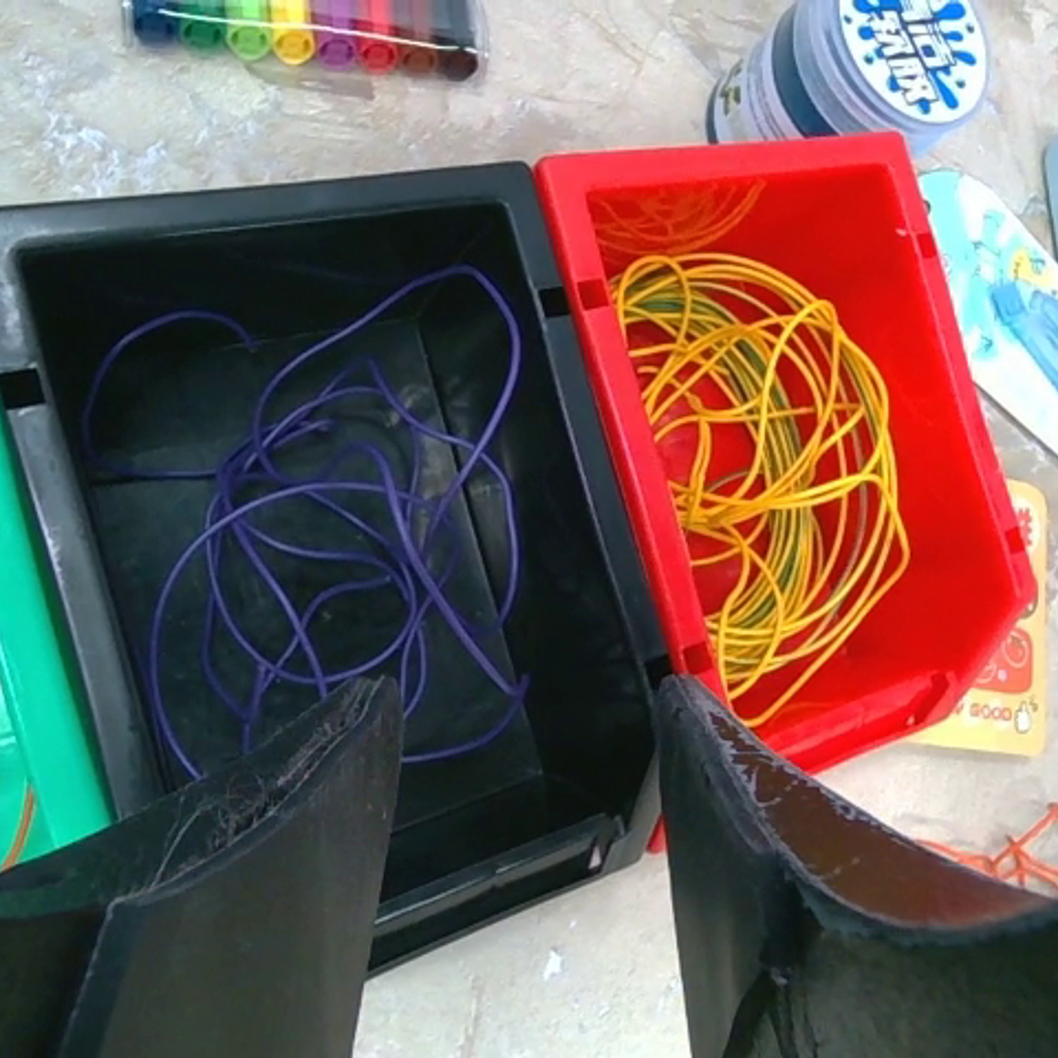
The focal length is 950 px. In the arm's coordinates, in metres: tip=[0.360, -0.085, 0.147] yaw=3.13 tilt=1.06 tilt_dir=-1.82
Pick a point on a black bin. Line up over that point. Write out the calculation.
Black bin: at (525, 814)
Spot straight below the gripper: (359, 704)
Offset right in the image ≈ 0.044 m
Offset up in the image ≈ -0.030 m
Image right, in the arm's axes = (cos(yaw), sin(yaw)) = (cos(3.13), sin(3.13)) = (-1.000, 0.012)
Image up, in the arm's axes = (-sin(yaw), cos(yaw)) = (-0.012, -1.000)
Move = offset right * image right + offset up * image up = 0.044 * (-1.000, 0.012) + (-0.030) * (-0.012, -1.000) = (-0.044, 0.031) m
New position = tip + move = (0.360, -0.085) + (-0.044, 0.031) = (0.316, -0.054) m
Length of the move = sqrt((-0.044)^2 + 0.031^2) = 0.054 m
Lined up already (within 0.02 m)? 0.054 >= 0.02, so no
